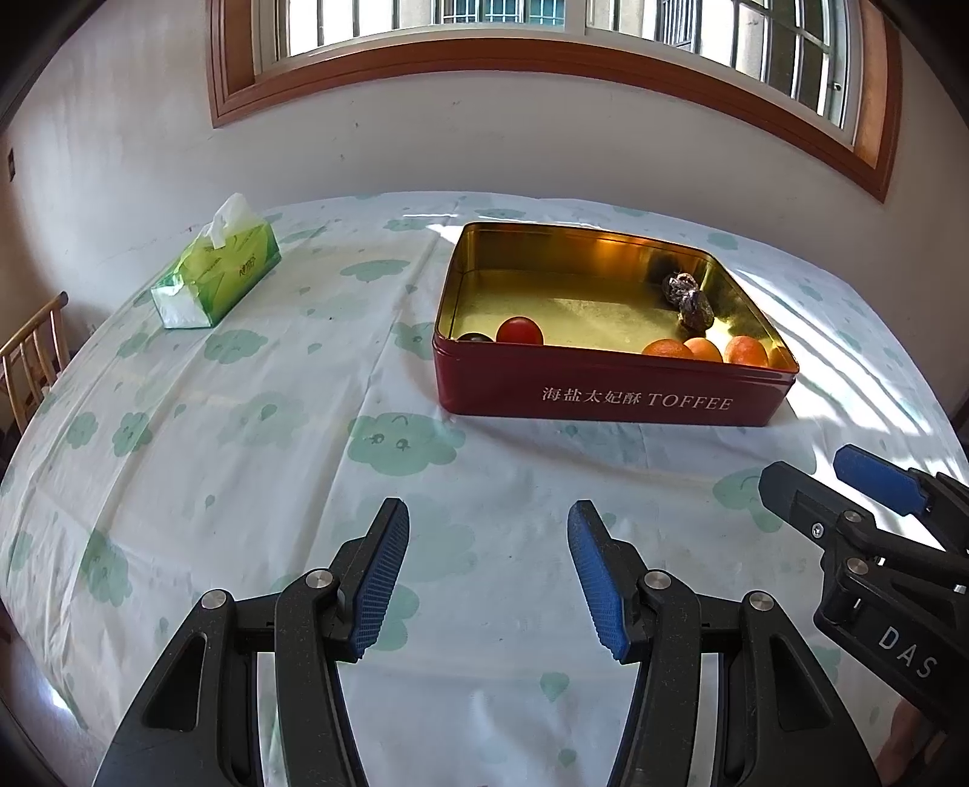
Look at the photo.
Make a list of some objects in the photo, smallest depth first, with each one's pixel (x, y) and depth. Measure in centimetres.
1. orange fruit: [666, 347]; 20.0 cm
2. orange fruit: [744, 350]; 21.0 cm
3. orange fruit: [701, 348]; 21.5 cm
4. red tomato: [518, 329]; 22.7 cm
5. dark dried fruit: [696, 312]; 26.5 cm
6. green tissue pack: [233, 252]; 28.9 cm
7. dark dried fruit: [674, 287]; 29.2 cm
8. red metal tin box: [596, 298]; 30.4 cm

